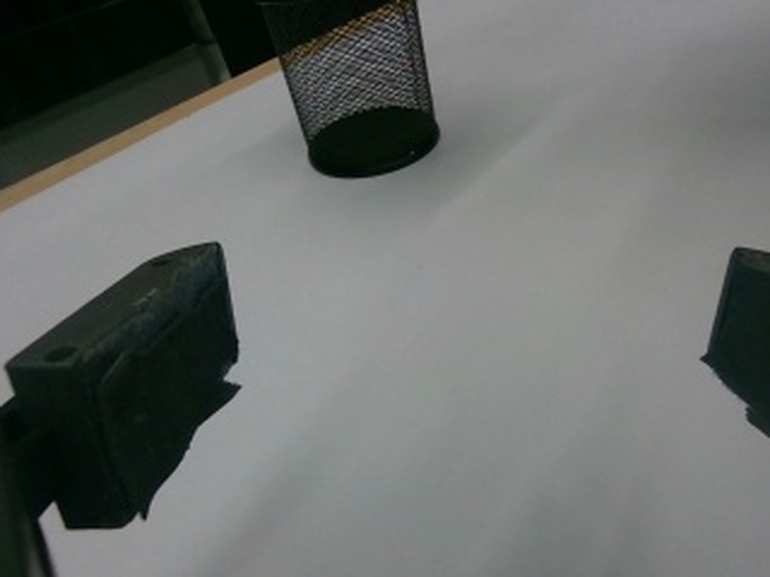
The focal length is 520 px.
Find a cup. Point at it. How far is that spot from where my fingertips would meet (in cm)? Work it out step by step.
Where the fingertips would meet: pixel (458, 266), depth ≈ 10.8 cm
Cup: pixel (345, 42), depth ≈ 25.8 cm
Ahead = object depth − fingertip depth = 25.8 − 10.8 = 15.0 cm
Right of the fingertips ≈ -4.9 cm
Down from the fingertips ≈ -11.8 cm
Distance = √(ahead² + right² + down²) = √(15.0² + (-4.9)² + (-11.8)²) = 19.7 cm
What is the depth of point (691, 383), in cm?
16.8
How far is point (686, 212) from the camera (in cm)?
23.5
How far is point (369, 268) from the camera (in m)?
0.24
